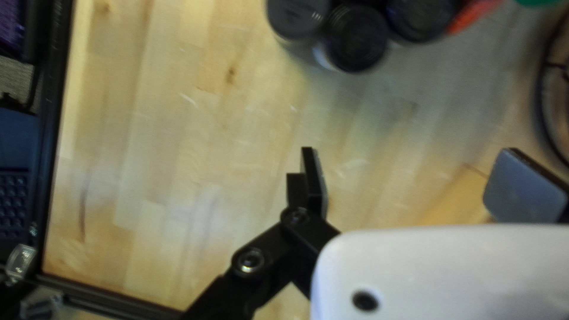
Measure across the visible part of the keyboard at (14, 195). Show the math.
Actual span: about 8.5 cm
Edges: (14, 170), (14, 240)
Apparent span = 240 - 170 = 70 px
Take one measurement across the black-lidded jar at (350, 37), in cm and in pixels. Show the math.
Actual span: about 4.4 cm
Edges: (325, 25), (382, 54)
Apparent span = sqrt((382 - 325)^2 + (54 - 25)^2) = 64 px
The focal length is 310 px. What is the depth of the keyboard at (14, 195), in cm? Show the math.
Depth = focal length * actual span / apparent span = 310 * 8.5 / 70 = 37.6 cm
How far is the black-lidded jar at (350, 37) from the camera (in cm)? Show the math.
Depth = focal length * actual span / apparent span = 310 * 4.4 / 64 = 21.3 cm
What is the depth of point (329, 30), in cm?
20.6
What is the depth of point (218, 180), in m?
0.351
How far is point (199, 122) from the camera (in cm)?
33.4
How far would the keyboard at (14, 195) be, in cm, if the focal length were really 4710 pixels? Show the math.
Depth = focal length * actual span / apparent span = 4710 * 8.5 / 70 = 571.9 cm
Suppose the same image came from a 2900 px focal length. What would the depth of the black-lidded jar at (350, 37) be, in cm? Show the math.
Depth = focal length * actual span / apparent span = 2900 * 4.4 / 64 = 199.4 cm
